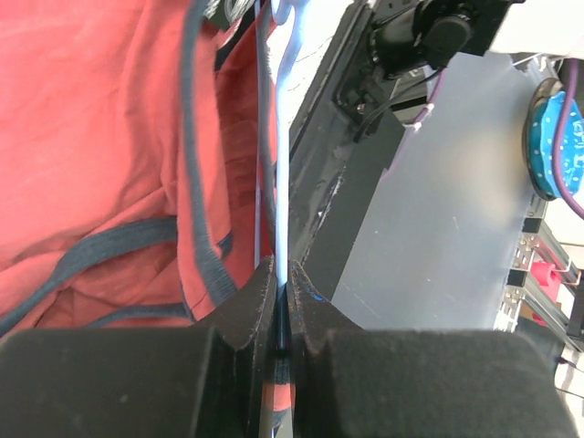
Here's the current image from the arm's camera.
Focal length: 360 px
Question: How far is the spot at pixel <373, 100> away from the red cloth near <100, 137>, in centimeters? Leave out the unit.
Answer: 29.7

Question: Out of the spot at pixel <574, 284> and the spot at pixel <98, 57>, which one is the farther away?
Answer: spot at pixel <574, 284>

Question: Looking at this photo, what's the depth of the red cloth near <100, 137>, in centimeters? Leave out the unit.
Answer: 23.4

